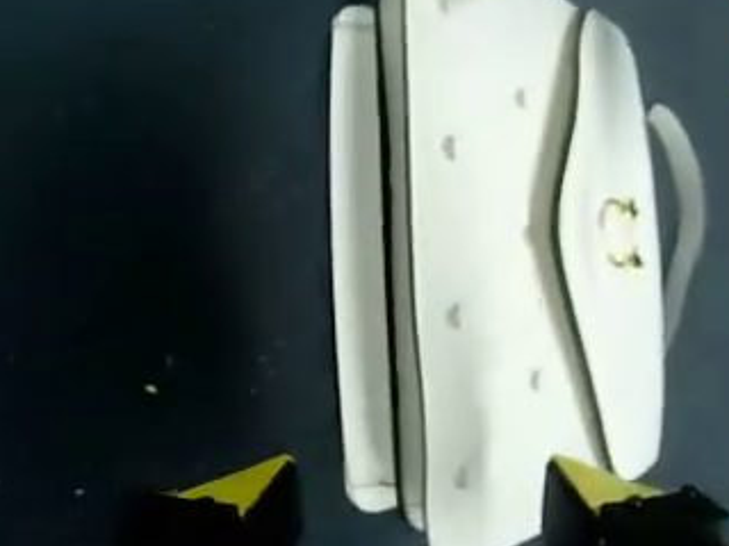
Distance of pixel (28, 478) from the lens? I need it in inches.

Around 4.8 in

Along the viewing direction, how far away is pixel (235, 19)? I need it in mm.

Around 161 mm

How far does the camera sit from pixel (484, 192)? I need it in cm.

Around 13.2 cm

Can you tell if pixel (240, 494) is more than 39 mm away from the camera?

Yep

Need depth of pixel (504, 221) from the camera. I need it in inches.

Around 5.3 in

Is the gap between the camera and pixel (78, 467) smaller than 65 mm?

Nope

